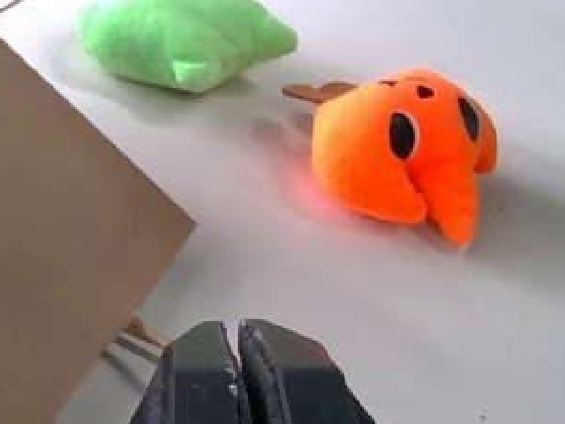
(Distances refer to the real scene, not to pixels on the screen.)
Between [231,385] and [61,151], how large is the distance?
21.4 cm

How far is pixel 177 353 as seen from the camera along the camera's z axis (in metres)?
0.079

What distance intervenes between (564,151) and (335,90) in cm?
14.0

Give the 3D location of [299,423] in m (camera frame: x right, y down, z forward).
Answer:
(0.002, 0.019, 0.068)

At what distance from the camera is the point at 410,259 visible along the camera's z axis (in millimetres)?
342

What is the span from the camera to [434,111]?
34.8cm

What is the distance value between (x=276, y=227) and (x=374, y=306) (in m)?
0.055

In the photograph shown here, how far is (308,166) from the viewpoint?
0.374 m

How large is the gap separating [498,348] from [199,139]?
164 millimetres

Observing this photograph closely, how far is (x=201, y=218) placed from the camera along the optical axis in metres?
0.323

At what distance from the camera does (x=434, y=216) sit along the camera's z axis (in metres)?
0.356

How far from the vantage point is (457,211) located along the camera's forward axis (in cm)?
35.0

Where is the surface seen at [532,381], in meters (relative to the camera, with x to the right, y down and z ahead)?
(0.097, 0.068, 0.308)

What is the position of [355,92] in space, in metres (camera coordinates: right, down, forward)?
(0.032, -0.053, 0.357)

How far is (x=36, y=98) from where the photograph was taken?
27.4cm

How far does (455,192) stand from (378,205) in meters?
0.035

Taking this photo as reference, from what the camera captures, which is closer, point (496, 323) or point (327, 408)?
point (327, 408)

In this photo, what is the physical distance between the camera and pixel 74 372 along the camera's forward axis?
8.98 inches

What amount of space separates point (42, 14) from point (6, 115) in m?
0.175
